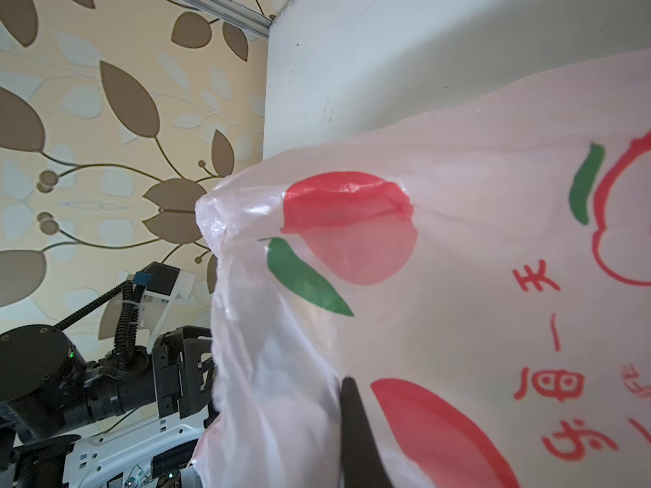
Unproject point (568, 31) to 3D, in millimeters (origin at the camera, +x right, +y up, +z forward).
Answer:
(175, 143, 189)

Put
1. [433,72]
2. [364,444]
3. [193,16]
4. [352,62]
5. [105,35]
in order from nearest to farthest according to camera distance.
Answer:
[364,444] < [433,72] < [352,62] < [105,35] < [193,16]

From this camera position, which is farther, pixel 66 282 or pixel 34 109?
pixel 66 282

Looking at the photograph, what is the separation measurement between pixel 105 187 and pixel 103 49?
0.895 feet

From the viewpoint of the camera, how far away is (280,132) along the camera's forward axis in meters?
0.601

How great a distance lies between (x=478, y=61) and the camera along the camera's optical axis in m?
0.241

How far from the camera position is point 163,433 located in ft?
1.061

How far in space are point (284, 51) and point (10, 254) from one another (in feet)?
2.227

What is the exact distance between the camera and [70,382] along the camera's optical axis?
0.858 ft

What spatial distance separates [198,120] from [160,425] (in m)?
0.644

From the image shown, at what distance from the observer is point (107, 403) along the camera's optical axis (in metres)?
0.279

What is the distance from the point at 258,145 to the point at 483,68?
68.0 centimetres

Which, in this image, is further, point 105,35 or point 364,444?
point 105,35

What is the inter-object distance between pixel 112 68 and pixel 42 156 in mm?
225

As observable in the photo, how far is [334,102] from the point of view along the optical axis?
42.5cm

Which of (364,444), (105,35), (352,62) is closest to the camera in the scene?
(364,444)

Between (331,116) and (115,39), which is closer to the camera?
(331,116)

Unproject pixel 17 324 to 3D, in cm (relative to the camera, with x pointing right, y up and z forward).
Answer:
(-64.3, -15.7, 59.8)

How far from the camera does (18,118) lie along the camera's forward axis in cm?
54.8

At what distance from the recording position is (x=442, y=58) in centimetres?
27.0

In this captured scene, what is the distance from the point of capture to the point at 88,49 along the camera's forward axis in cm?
58.6

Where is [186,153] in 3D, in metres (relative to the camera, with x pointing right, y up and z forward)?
(-0.357, 0.219, 0.715)

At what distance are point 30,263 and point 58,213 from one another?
10.9 centimetres
